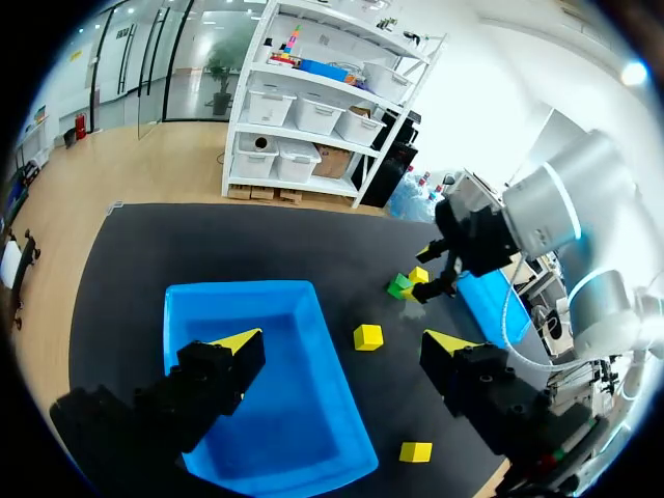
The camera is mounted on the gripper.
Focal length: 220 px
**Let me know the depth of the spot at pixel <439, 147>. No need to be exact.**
About 8 feet

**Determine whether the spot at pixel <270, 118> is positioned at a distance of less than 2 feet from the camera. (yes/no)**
No

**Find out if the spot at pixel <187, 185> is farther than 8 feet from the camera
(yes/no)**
No

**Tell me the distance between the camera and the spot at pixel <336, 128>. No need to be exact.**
About 5 feet

